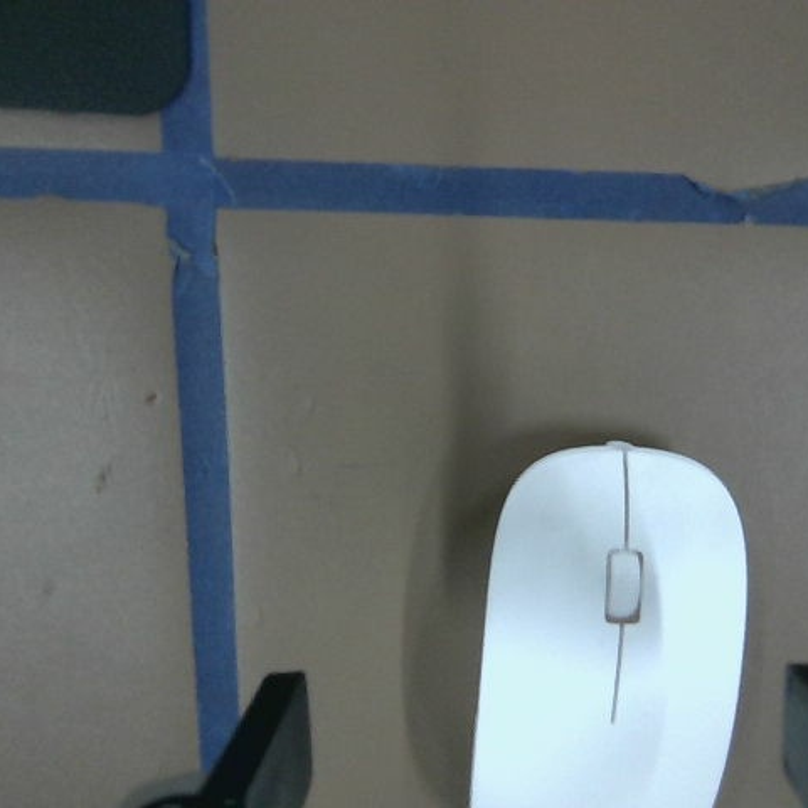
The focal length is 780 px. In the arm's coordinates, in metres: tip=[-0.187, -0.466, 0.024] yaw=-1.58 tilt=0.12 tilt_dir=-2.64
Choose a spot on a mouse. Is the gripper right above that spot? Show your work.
Mouse: pixel (620, 581)
Spot straight below the gripper: (539, 678)
Offset right in the image ≈ 0.017 m
Offset up in the image ≈ 0.021 m
Image right, in the arm's axes = (cos(yaw), sin(yaw)) = (cos(-1.58), sin(-1.58)) = (-0.009, -1.000)
Image up, in the arm's axes = (-sin(yaw), cos(yaw)) = (1.000, -0.009)
Move = offset right · image right + offset up · image up = 0.017 · (-0.009, -1.000) + 0.021 · (1.000, -0.009) = (0.021, -0.017) m
New position = tip + move = (-0.187, -0.466) + (0.021, -0.017) = (-0.166, -0.483) m
Distance to move = √(0.021² + (-0.017)²) = 0.027 m
Lined up (within 0.02 m)? 0.027 ≥ 0.02, so no
